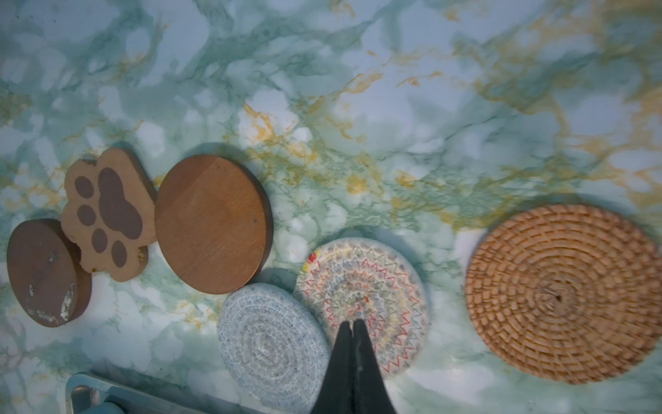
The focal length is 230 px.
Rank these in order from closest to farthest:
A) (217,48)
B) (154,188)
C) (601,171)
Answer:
(601,171) < (217,48) < (154,188)

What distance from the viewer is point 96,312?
9.79 inches

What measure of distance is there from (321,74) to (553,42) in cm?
14.6

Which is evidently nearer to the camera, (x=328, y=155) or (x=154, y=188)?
(x=328, y=155)

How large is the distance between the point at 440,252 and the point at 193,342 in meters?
0.239

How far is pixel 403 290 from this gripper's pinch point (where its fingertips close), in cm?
8.1

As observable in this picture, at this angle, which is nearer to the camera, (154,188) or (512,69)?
(512,69)

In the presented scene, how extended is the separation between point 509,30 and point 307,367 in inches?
10.51

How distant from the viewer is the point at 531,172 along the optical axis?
147 mm

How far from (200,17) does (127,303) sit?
0.264 metres

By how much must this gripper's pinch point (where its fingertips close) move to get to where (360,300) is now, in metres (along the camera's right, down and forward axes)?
(0.012, 0.019, 0.081)

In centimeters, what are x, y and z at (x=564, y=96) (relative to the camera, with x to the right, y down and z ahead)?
(13.4, -6.0, 14.0)

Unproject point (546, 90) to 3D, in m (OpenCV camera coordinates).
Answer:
(0.124, -0.064, 0.142)

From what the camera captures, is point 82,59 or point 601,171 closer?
point 601,171

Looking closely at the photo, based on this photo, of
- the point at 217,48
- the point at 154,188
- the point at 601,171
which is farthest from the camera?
the point at 154,188

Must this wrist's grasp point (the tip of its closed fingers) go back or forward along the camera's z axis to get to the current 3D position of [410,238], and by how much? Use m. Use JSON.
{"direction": "forward", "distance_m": 0.069}

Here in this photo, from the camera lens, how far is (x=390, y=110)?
162 mm

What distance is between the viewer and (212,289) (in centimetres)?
19.6

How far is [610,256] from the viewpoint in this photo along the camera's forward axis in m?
0.138

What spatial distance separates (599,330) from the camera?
0.143 meters

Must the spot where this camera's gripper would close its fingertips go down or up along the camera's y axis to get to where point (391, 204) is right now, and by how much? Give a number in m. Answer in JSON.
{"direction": "up", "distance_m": 0.050}

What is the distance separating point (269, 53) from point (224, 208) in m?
0.118

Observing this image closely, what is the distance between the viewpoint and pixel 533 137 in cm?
14.5

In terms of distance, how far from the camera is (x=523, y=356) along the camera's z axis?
15.2 cm

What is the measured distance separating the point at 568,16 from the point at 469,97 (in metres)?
0.066

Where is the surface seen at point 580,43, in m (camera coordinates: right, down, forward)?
(0.139, -0.088, 0.136)

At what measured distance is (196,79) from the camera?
0.194 meters
